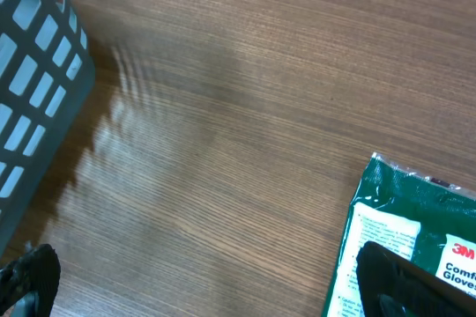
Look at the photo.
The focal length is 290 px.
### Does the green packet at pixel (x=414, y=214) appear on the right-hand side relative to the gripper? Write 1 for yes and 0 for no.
1

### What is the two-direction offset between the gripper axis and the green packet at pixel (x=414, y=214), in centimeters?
17.0 to the right / 7.2 down

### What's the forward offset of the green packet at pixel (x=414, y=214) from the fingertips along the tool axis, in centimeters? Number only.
12.1

